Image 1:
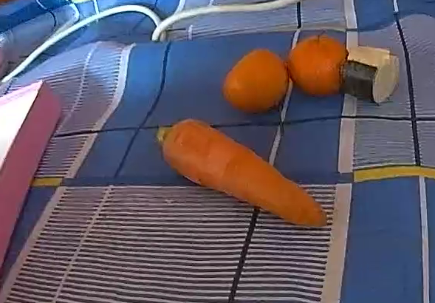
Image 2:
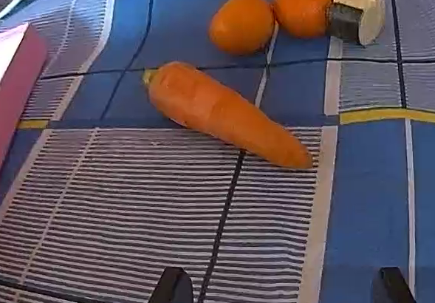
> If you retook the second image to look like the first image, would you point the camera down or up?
Up.
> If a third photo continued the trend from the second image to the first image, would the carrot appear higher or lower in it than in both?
Lower.
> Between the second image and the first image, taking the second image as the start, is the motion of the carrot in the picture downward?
Yes.
